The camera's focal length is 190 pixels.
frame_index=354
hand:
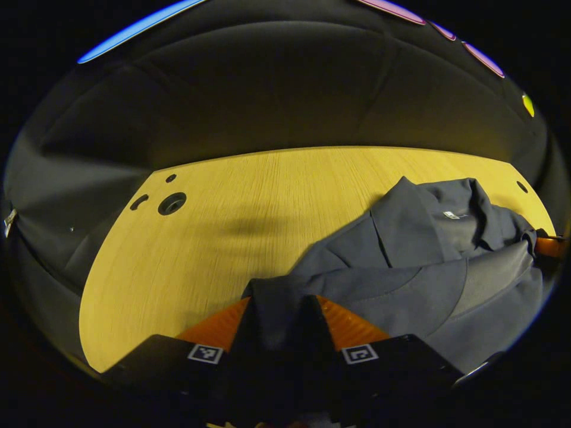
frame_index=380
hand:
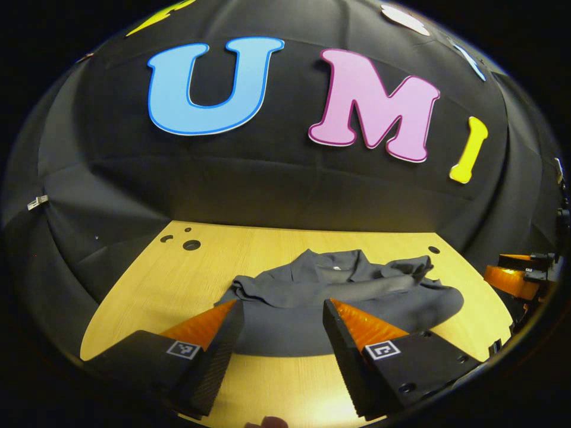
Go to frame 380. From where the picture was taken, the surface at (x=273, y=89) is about 33.8cm away.
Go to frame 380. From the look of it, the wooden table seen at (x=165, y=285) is 34.4cm from the camera.
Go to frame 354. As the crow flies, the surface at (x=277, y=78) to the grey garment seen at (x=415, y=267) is 29.7cm.
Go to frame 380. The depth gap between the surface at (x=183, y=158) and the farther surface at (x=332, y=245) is 13.1cm.
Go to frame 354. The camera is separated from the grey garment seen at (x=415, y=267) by 14.9cm.
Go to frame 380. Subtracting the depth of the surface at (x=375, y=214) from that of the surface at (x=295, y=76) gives -25.3cm.
